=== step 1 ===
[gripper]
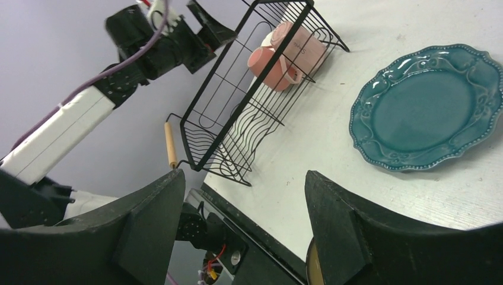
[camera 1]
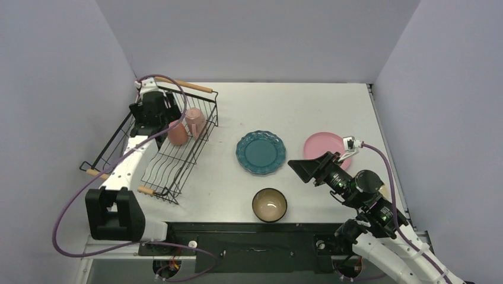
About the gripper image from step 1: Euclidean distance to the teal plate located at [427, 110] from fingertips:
34.9 cm
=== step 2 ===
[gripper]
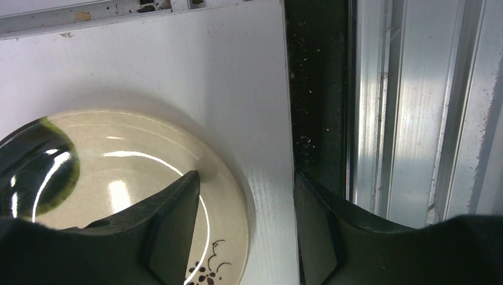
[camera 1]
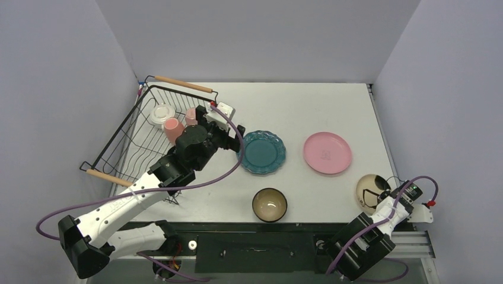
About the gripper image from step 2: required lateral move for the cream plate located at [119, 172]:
left
